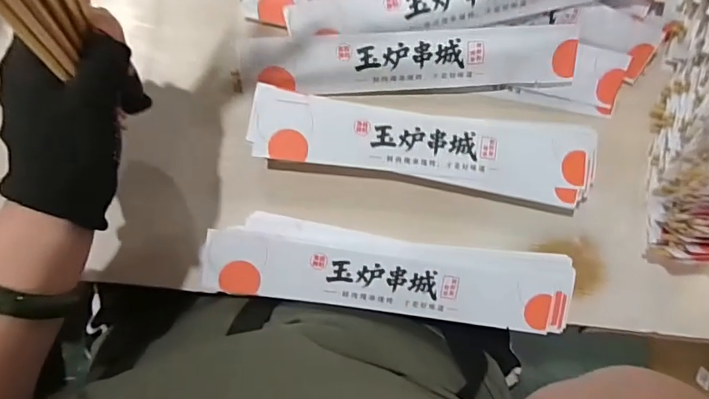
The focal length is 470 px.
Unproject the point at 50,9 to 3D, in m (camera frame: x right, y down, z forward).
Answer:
(-0.161, -0.100, 0.261)

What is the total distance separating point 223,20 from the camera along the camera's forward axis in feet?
1.29

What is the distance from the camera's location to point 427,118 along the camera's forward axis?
386 millimetres

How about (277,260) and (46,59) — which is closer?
(46,59)

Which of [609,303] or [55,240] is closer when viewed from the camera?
[55,240]

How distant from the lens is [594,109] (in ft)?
1.34

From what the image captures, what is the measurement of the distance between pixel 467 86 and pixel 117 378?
0.34m

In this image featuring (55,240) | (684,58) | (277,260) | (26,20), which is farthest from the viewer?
(684,58)

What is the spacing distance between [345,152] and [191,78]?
0.14 m

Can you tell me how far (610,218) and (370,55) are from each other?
0.26 m

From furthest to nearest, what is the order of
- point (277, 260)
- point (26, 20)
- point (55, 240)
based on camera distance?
point (277, 260) → point (55, 240) → point (26, 20)

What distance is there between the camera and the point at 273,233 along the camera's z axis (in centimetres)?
36.4

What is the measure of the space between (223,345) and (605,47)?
0.39 meters

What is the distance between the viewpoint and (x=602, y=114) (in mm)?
409

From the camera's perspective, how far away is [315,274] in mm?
363

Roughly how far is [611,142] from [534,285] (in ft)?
0.49

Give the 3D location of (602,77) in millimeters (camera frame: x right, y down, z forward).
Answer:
(217, -106, 401)

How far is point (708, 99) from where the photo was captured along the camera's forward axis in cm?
36.6

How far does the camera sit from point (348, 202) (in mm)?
391

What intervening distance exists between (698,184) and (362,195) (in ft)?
0.87

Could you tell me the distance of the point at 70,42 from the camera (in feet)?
0.91

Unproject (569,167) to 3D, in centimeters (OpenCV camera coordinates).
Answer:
(18.5, -2.7, 39.1)

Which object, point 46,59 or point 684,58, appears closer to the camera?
point 46,59
